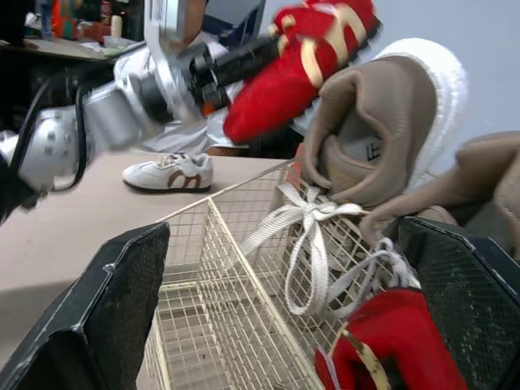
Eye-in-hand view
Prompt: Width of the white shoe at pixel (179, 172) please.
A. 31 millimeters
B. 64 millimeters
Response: B. 64 millimeters

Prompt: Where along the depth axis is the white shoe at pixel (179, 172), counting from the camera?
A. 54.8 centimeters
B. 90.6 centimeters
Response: A. 54.8 centimeters

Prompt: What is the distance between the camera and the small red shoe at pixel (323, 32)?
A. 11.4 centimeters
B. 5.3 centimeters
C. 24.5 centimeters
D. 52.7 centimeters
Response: C. 24.5 centimeters

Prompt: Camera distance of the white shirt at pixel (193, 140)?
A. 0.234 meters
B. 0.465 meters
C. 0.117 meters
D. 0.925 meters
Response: D. 0.925 meters

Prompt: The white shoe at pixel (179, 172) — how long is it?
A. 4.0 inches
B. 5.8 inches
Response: B. 5.8 inches

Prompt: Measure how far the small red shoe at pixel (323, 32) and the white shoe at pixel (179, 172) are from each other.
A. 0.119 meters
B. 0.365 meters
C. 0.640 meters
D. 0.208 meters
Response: B. 0.365 meters

